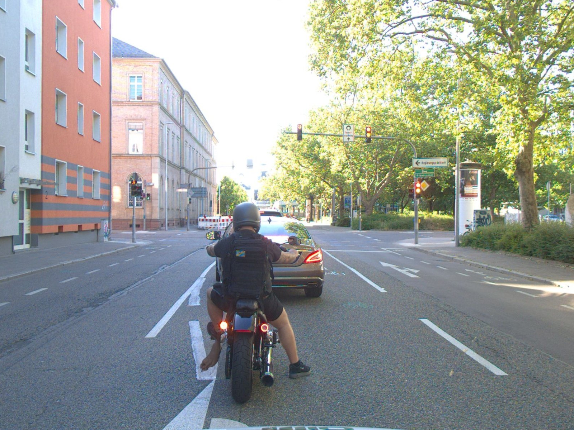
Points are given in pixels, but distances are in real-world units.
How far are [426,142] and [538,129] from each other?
27.9m

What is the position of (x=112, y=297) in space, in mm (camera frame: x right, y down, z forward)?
(-3304, 1479, 10887)

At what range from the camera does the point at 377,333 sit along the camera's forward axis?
7.49 metres

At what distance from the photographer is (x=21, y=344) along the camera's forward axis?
701cm

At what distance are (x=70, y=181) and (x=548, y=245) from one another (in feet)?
61.6

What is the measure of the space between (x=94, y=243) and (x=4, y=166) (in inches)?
372

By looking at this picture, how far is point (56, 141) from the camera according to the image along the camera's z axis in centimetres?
2299

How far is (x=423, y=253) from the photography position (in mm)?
24429

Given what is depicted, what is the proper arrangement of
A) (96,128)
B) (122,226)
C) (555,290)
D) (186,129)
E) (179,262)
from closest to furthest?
1. (555,290)
2. (179,262)
3. (96,128)
4. (122,226)
5. (186,129)

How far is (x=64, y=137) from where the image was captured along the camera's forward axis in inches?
945

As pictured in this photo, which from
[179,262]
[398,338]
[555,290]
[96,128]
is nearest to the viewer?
[398,338]

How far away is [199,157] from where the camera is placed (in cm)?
7432

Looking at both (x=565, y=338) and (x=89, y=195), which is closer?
(x=565, y=338)

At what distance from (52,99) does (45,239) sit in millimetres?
5214

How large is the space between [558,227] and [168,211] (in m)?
39.8

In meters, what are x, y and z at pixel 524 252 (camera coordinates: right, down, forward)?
(8.26, 1.25, 20.33)

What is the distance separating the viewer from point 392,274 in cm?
1517

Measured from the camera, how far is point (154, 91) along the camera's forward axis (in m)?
47.9

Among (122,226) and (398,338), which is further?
(122,226)

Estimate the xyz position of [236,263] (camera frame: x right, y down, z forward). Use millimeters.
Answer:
(-423, 390, 4880)

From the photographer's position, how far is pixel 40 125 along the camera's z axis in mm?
21528

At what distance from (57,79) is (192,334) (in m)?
18.8

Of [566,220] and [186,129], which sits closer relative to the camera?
[566,220]
